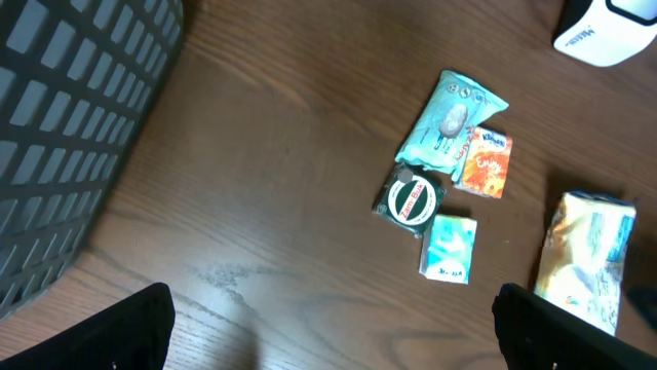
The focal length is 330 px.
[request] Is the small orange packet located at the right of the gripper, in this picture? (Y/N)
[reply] Y.
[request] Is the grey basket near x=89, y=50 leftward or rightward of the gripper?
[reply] left
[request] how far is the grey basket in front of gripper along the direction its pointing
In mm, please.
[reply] 153
